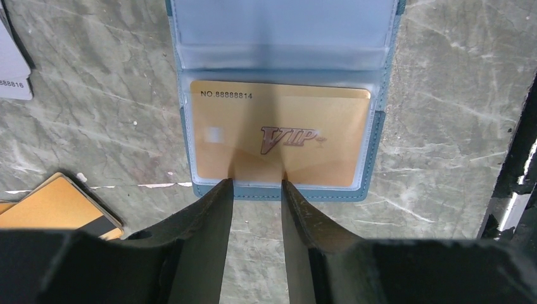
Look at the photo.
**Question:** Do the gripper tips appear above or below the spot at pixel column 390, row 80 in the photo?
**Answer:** below

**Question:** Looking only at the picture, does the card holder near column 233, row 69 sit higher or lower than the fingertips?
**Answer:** higher

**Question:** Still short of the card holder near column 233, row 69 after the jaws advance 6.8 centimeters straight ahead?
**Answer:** no

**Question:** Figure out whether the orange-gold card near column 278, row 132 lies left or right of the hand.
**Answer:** right

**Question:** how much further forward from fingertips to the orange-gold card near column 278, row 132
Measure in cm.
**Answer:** about 1.5 centimeters

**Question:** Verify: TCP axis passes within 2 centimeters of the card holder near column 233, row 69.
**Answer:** no

